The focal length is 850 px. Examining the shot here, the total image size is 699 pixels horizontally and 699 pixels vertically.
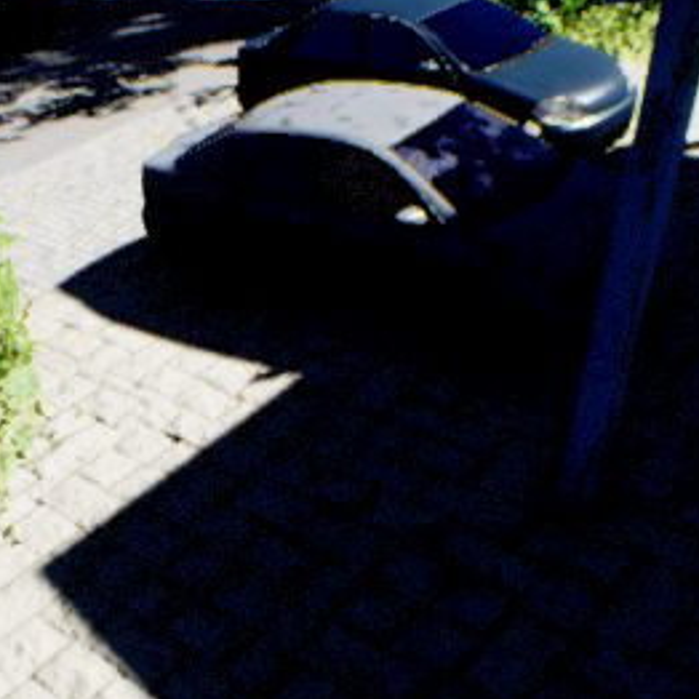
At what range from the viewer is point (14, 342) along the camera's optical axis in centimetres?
818

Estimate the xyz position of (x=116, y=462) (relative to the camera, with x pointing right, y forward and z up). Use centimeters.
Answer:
(-184, 650, -88)

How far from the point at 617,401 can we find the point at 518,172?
2.74 m

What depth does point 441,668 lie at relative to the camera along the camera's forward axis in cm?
483

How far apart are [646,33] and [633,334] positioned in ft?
37.7

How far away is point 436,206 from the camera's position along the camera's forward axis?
727 centimetres

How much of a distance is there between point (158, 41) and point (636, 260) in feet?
51.2

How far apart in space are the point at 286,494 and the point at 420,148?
10.3ft

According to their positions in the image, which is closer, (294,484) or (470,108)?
(294,484)

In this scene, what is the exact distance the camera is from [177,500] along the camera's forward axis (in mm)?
6108

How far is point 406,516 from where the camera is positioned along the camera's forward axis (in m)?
5.96

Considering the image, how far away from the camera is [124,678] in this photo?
467cm

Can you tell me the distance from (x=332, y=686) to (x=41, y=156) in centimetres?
1067

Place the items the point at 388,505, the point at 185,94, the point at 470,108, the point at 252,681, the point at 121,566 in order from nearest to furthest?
1. the point at 252,681
2. the point at 121,566
3. the point at 388,505
4. the point at 470,108
5. the point at 185,94

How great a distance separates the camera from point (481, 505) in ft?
19.9

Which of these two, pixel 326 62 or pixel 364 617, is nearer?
pixel 364 617

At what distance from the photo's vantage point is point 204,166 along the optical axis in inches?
330

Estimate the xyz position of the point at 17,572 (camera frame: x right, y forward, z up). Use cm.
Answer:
(-229, 543, -152)

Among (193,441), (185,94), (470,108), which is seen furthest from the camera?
(185,94)

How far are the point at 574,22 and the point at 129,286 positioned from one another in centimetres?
1039

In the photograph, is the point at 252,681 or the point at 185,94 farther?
the point at 185,94

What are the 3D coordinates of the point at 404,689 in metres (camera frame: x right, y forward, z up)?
(0.30, 4.69, -1.91)

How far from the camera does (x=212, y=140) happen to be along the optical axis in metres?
8.38
